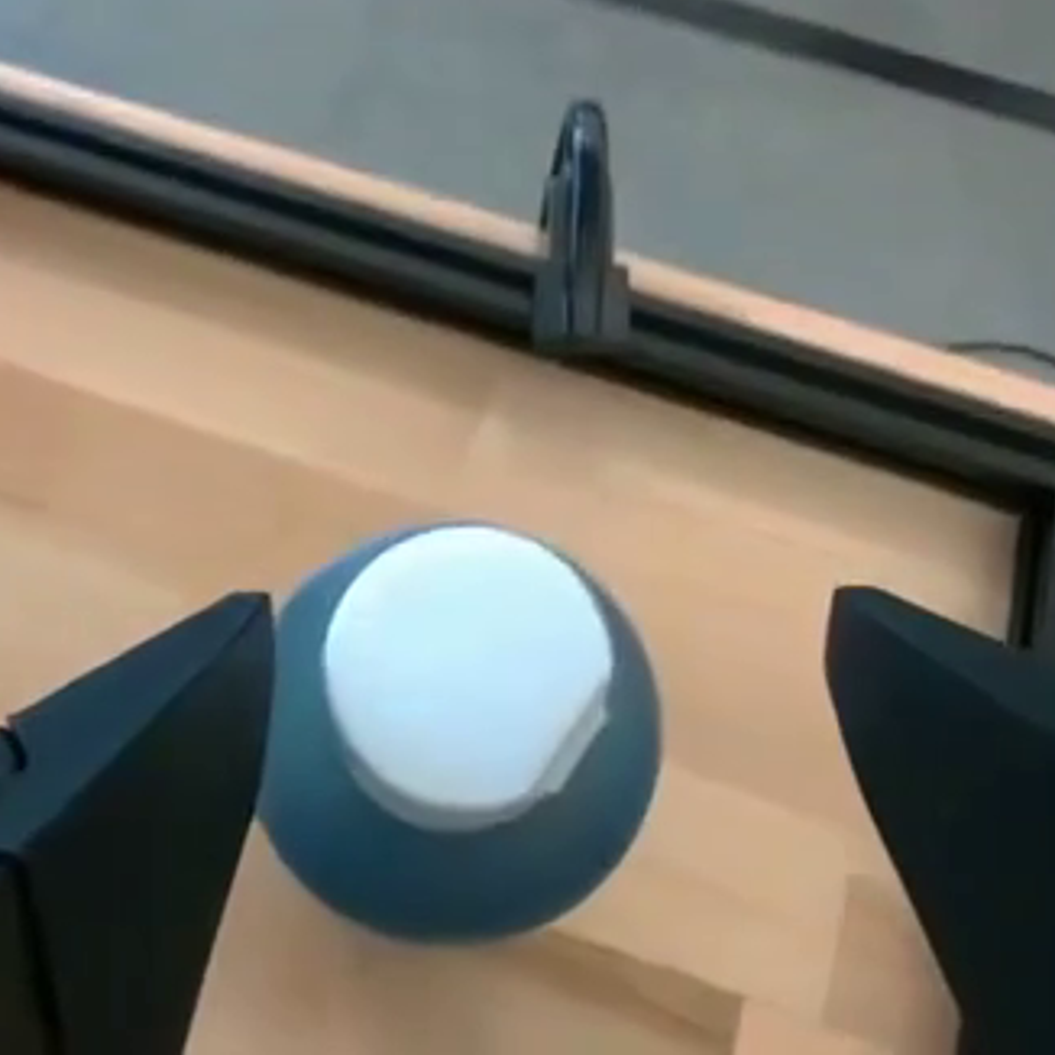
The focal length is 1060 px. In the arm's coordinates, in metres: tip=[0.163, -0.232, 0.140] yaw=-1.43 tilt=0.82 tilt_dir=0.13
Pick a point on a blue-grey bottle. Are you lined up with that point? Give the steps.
Blue-grey bottle: at (457, 736)
Where the gripper would land if lowered straight down: (578, 641)
Offset right in the image ≈ -0.012 m
Offset up in the image ≈ -0.009 m
Image right, in the arm's axes = (cos(yaw), sin(yaw)) = (cos(-1.43), sin(-1.43)) = (0.140, -0.990)
Image up, in the arm's axes = (-sin(yaw), cos(yaw)) = (0.990, 0.140)
Move = offset right × image right + offset up × image up = -0.012 × (0.140, -0.990) + (-0.009) × (0.990, 0.140) = (-0.011, 0.011) m
New position = tip + move = (0.163, -0.232) + (-0.011, 0.011) = (0.152, -0.221) m
Length of the move = √((-0.011)² + 0.011²) = 0.016 m
Lined up (within 0.02 m)? 0.016 < 0.02, so yes
